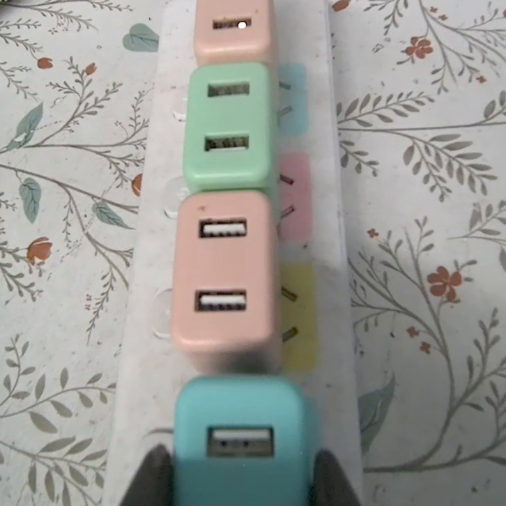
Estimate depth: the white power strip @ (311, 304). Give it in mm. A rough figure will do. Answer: 157
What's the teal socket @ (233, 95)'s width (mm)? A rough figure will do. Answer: 26
